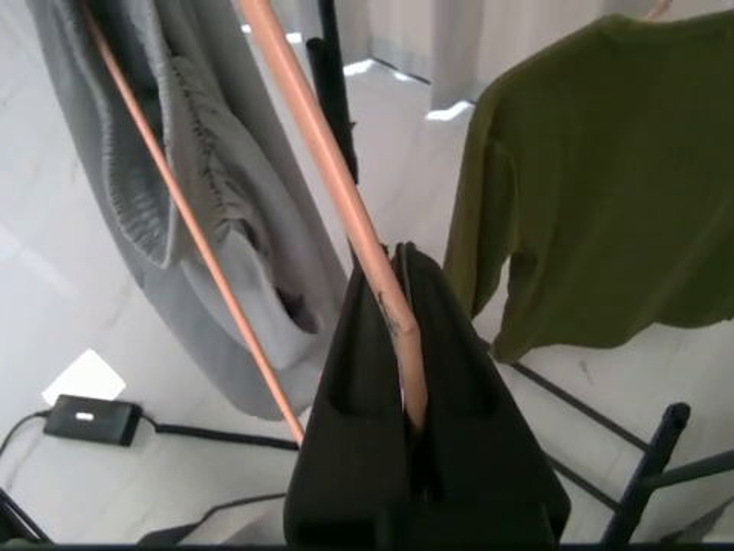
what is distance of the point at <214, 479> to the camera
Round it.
109 cm.
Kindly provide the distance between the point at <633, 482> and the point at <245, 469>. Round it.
83 cm.
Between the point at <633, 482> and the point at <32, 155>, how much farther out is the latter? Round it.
64 cm.
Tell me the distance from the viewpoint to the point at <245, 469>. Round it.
109 cm.
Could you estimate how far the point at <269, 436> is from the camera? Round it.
113 cm.
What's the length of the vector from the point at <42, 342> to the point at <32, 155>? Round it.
77 cm.
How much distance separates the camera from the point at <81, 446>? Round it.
113 cm.
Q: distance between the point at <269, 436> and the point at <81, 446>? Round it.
45 cm.
